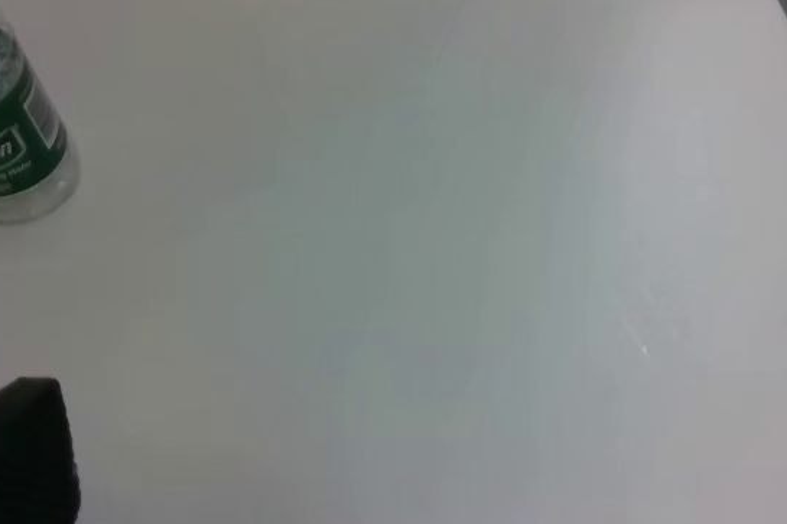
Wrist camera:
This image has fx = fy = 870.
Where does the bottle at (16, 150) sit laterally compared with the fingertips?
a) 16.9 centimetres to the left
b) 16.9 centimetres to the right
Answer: a) 16.9 centimetres to the left
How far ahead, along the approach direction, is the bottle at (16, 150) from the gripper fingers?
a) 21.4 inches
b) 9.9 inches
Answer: b) 9.9 inches
